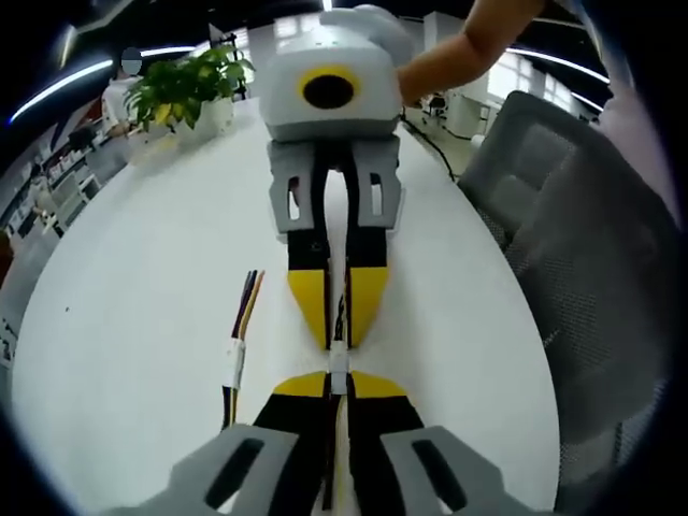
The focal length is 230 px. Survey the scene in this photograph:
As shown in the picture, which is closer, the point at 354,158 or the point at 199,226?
the point at 354,158

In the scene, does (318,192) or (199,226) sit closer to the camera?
(318,192)

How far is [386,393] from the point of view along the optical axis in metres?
0.081

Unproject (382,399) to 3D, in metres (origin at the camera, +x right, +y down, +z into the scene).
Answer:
(0.015, 0.052, 0.077)

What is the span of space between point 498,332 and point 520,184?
0.619ft

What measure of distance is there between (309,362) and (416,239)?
0.143m

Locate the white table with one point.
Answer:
(128, 280)

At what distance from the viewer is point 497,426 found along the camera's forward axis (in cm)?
9.4

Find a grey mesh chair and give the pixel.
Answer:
(579, 247)

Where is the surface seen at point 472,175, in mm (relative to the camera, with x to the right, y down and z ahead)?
(176, -122, 254)

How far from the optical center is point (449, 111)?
108.72 inches

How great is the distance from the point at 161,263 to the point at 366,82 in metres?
0.258

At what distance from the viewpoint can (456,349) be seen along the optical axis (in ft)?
0.443

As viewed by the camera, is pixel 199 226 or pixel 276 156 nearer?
pixel 276 156

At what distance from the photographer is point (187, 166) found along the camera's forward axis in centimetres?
39.2

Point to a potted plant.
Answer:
[189, 91]

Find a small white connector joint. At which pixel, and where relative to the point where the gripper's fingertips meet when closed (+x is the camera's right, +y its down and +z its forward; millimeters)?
[339,361], offset (1, 7, 4)

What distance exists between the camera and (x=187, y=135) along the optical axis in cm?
44.4

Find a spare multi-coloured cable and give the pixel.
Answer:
(237,345)

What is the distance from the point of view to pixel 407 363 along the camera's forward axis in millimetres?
132

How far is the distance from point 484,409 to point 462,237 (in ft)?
0.532

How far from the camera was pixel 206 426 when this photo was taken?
0.101 m
